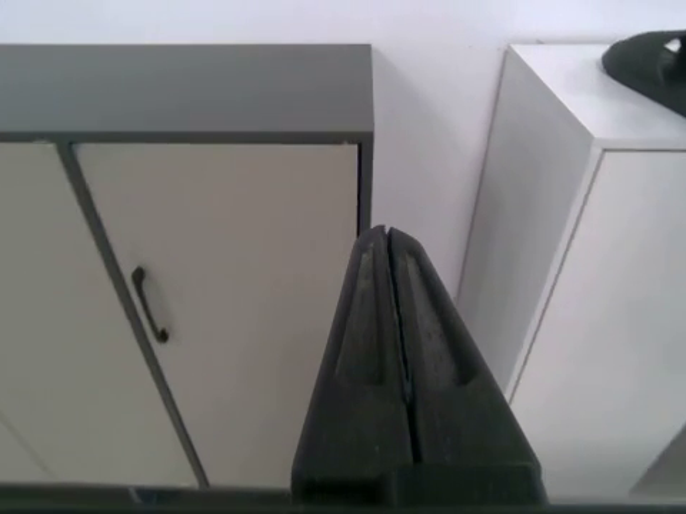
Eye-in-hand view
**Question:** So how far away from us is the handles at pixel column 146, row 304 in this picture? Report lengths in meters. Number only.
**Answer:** 0.466

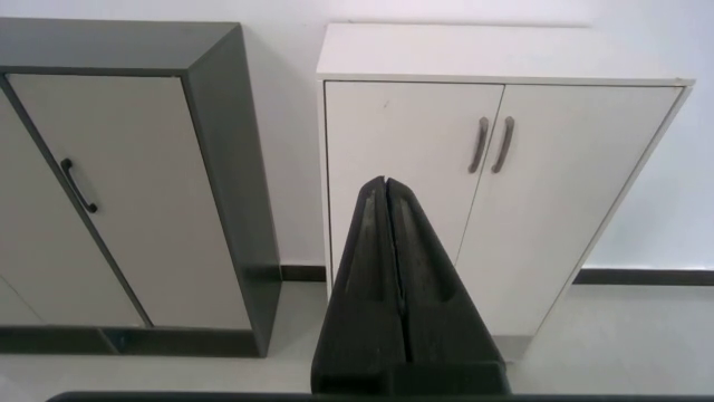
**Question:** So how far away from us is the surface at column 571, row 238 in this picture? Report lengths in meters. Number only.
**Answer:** 0.635

